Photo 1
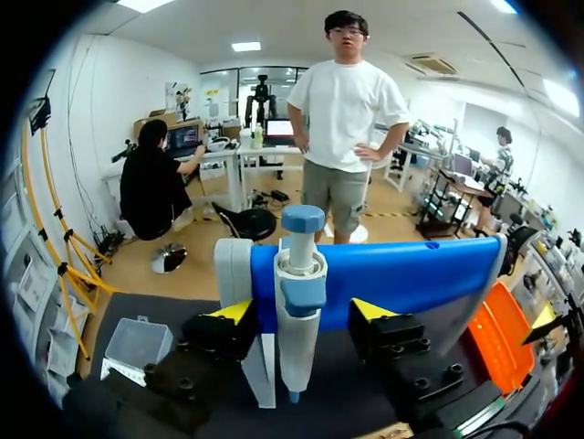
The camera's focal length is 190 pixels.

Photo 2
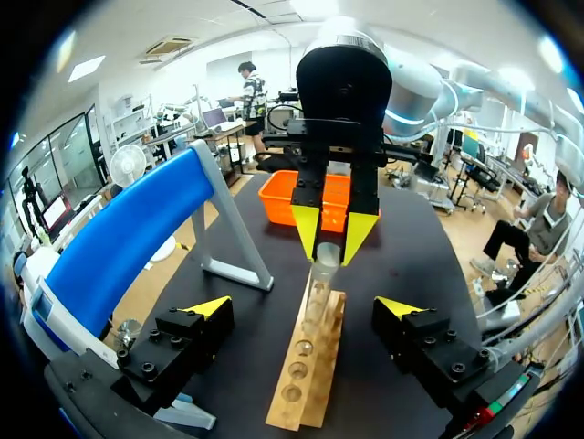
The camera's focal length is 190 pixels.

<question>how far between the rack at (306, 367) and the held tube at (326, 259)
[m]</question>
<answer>The distance is about 0.15 m.</answer>
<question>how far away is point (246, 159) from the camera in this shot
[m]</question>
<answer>Roughly 2.93 m.</answer>
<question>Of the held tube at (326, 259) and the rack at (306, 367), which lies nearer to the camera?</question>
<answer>The held tube is nearer the lens.</answer>
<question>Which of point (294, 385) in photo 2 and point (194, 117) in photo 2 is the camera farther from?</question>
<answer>Point (194, 117) in photo 2, by depth.</answer>
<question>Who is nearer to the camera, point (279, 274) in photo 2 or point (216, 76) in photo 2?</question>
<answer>Point (279, 274) in photo 2, by the look of it.</answer>
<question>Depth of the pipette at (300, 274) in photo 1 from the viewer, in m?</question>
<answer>I'd estimate 0.09 m.</answer>
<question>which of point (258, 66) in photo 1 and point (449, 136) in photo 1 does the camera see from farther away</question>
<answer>I'd go with point (258, 66) in photo 1.</answer>
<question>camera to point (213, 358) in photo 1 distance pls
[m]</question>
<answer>About 0.06 m from the camera.</answer>
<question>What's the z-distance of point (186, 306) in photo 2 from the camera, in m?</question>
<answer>The camera is 0.31 m from point (186, 306) in photo 2.</answer>
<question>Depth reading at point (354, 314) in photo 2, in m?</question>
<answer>I'd say 0.31 m.</answer>
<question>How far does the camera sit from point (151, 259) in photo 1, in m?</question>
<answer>1.40 m or so.</answer>
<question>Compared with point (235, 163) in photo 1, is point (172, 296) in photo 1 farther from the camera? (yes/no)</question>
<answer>no</answer>
